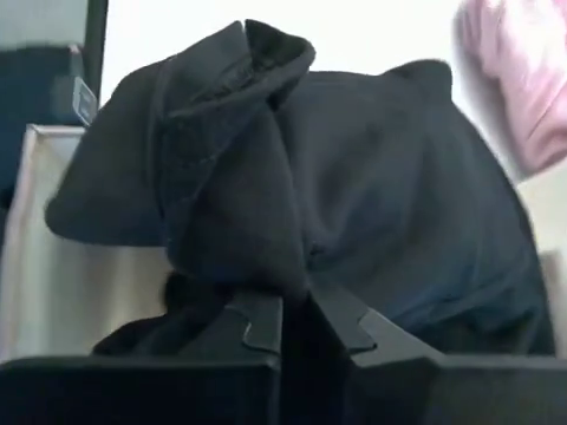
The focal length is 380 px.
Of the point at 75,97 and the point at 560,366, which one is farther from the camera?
the point at 75,97

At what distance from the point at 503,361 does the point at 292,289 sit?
0.054 meters

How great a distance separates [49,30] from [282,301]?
0.541 m

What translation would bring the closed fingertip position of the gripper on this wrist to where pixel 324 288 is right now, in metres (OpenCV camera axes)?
(0.007, -0.002, -0.026)

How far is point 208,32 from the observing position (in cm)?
47.9

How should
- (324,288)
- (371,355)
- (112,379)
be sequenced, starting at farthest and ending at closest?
(324,288)
(371,355)
(112,379)

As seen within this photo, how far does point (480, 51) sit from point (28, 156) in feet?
1.623

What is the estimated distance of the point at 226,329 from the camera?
0.212ft

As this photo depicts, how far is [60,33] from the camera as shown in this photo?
457 millimetres

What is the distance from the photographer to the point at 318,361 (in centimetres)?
8.0

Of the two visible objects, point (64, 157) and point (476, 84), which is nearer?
point (64, 157)

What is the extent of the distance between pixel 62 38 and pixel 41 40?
2.8 cm

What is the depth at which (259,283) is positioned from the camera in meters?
0.086

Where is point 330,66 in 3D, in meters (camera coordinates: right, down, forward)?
(0.058, -0.184, 0.492)

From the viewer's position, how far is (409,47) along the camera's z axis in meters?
0.518

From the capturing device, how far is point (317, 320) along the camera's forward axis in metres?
0.079

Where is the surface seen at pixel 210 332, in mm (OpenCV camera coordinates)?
(-12, 20, 64)

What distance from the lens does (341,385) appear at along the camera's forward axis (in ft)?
0.215

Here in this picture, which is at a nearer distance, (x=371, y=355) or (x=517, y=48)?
(x=371, y=355)

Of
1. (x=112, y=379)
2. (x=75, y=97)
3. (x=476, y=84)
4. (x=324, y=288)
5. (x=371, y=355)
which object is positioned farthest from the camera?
(x=476, y=84)

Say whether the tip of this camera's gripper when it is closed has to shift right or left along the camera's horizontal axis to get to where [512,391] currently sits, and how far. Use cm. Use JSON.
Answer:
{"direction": "right", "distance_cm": 2.0}

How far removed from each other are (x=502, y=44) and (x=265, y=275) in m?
0.479

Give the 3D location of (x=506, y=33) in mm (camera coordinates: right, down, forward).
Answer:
(244, -197, 443)

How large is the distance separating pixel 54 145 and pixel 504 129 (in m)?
0.504

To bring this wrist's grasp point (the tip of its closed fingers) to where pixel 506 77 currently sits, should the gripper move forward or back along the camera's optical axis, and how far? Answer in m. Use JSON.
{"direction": "forward", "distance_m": 0.343}

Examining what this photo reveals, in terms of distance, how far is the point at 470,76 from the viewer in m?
0.517

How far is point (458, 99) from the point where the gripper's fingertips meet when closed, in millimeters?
481
